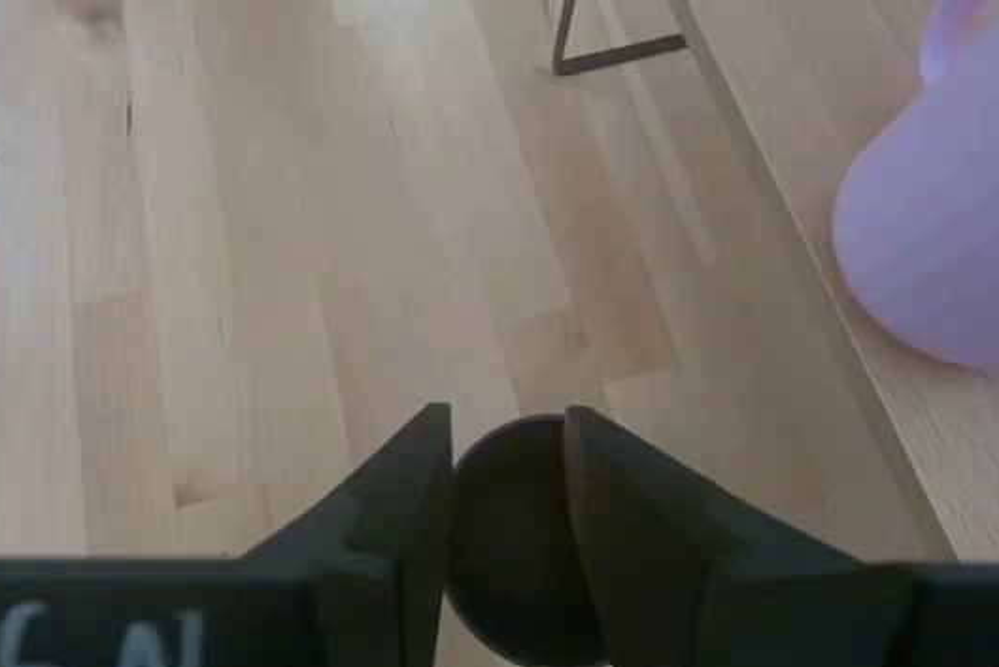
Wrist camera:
> If the image were rotated 180 degrees in its own plane, which side of the lilac handled mug at (947, 220) would the black cup at (516, 575) be on, left or right?
right
> If this image were mirrored top-to-bottom, would the lilac handled mug at (947, 220) then be to the left or right of the black cup at (516, 575)?
right
> If your eyes travel up the frame, which of the black cup at (516, 575) or the lilac handled mug at (947, 220) is the final one they meet?
the lilac handled mug
